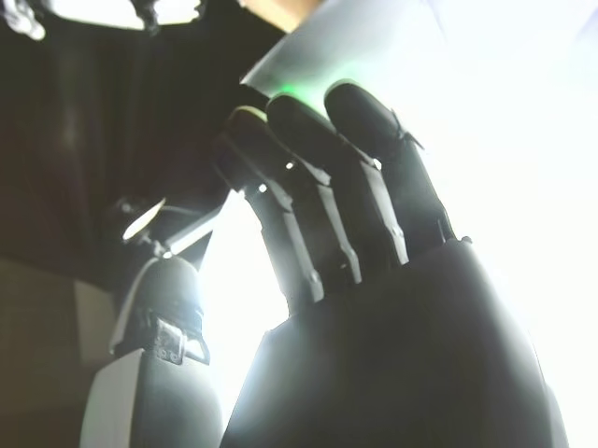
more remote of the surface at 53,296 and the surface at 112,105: The surface at 53,296.
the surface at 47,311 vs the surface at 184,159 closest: The surface at 184,159.
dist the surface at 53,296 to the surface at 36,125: 221.2 centimeters.
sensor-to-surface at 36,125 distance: 64.0 centimeters.
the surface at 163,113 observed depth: 69.1 centimeters.
